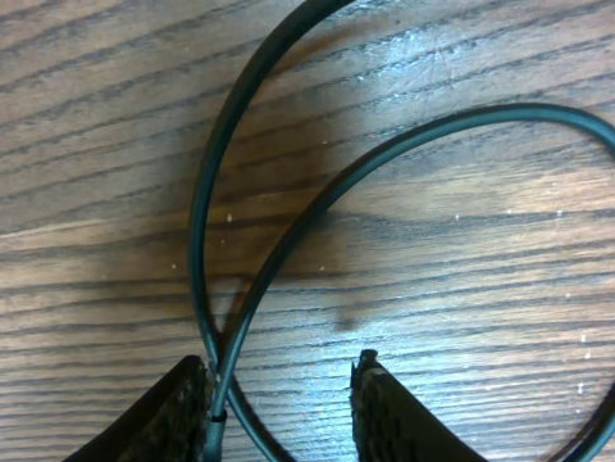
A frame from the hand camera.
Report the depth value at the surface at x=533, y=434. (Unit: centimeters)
around 12.0 cm
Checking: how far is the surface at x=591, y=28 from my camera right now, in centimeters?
around 9.1 cm
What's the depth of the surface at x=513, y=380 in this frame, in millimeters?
around 115 mm
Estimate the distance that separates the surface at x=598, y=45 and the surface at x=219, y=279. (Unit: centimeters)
around 10.0 cm
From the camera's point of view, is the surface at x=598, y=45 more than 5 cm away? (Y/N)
Y
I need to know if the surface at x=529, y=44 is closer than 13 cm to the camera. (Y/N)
Y
